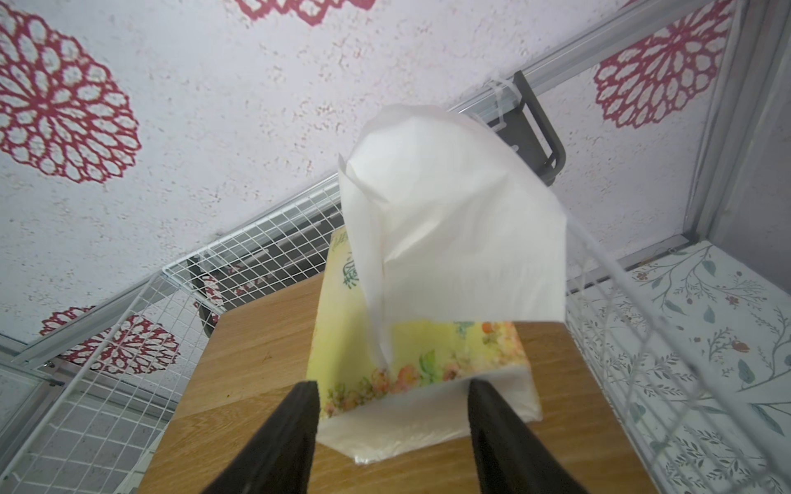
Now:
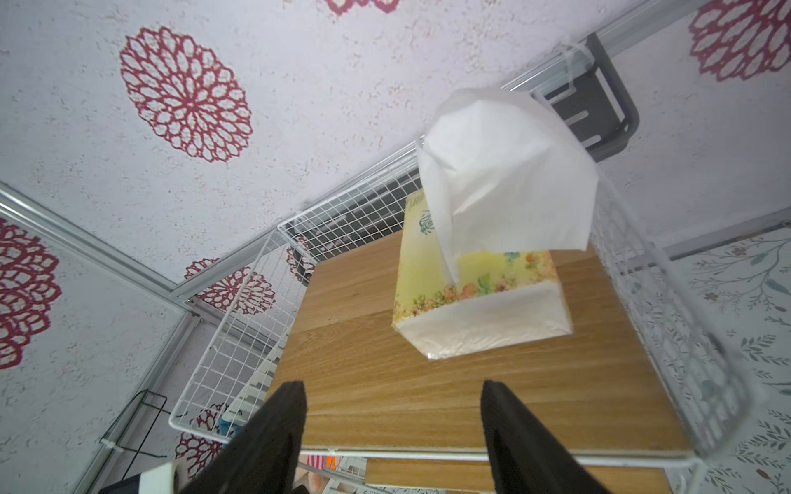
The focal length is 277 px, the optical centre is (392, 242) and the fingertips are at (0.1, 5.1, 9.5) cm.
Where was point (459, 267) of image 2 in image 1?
[393, 339]
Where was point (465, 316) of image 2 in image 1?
[402, 412]
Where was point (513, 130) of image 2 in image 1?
[456, 155]
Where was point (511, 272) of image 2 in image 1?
[464, 349]
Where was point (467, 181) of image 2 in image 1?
[402, 217]
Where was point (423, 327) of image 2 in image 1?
[344, 430]
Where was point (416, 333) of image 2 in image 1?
[335, 437]
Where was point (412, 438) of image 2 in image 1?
out of view
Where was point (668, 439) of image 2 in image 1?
out of view
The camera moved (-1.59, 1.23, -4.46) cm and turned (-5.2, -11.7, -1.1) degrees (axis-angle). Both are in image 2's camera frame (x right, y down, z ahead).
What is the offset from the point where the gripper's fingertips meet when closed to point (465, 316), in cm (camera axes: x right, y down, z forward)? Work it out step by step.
Same point in image 1: (402, 412)
Lens distortion: small
Corrected for the turn = (402, 412) rotated by (5.2, 11.7, 1.1) degrees = (455, 384)
Parallax in y = 384 - 316 = 68 px
Pixels from centre = 384 - 242 = 142 px
Depth = (focal length · move down - pixels from centre · move ahead) / parallax = (277 · 1.23 - 142 · (-4.46)) / 68 = (340.71 - (-633.32)) / 68 = 974.03 / 68 = 14.3 cm
Right of the camera ≈ 3.8 cm
Down from the camera ≈ 3.6 cm
From the fingertips = (right, down, depth) - fingertips = (3.8, 3.6, 14.3) - (0.1, 5.1, 9.5) = (3.7, -1.5, 4.8) cm
If I closed now, would that point be between the fingertips? no
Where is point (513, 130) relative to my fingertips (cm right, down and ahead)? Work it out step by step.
Same point in image 1: (456, 155)
Lens distortion: small, but non-square pixels can throw off triangulation
Depth ≈ 14.3 cm
Right of the camera ≈ 6.3 cm
Down from the camera ≈ -5.4 cm
From the fingertips = (right, down, depth) - fingertips = (6.3, -5.4, 14.3) - (0.1, 5.1, 9.5) = (6.2, -10.5, 4.8) cm
If I closed now, would that point be between the fingertips? no
